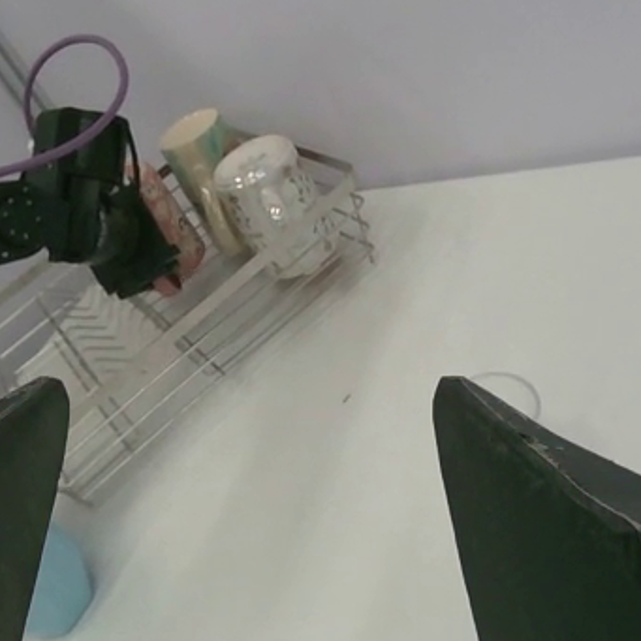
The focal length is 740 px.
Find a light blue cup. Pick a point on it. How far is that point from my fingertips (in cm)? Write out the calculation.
Where the fingertips would meet: at (248, 392), depth ≈ 14.9 cm
Light blue cup: at (61, 604), depth ≈ 55.3 cm
Ahead = object depth - fingertip depth = 55.3 - 14.9 = 40.4 cm
Right of the fingertips ≈ -15.2 cm
Down from the fingertips ≈ 21.6 cm
Total distance = √(ahead² + right² + down²) = √(40.4² + (-15.2)² + 21.6²) = 48.3 cm
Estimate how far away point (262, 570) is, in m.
0.529
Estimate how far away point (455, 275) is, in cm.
67.0
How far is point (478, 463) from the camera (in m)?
0.121
